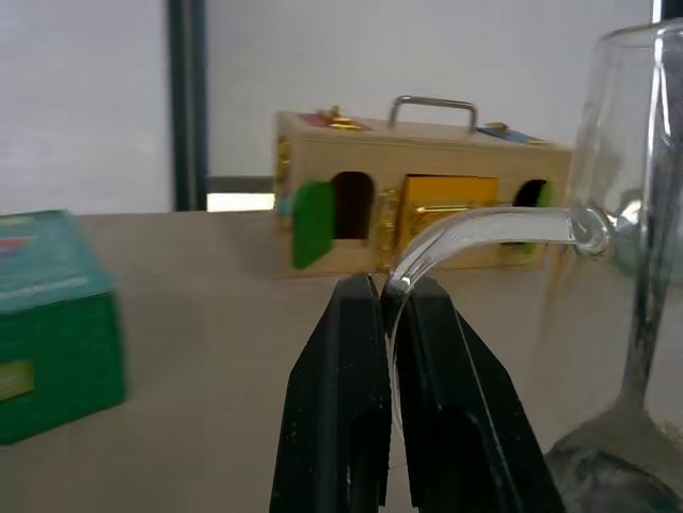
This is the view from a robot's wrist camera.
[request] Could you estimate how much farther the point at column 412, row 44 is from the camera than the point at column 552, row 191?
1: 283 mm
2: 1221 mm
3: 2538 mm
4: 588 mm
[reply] 1
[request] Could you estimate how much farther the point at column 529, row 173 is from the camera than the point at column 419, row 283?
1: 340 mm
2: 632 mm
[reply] 1
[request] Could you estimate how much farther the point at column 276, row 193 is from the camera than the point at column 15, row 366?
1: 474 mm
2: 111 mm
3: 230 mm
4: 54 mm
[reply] 3
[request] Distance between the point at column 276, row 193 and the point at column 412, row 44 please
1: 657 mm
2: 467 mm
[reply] 2
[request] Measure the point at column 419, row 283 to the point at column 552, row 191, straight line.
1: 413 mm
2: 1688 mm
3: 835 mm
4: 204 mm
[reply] 1
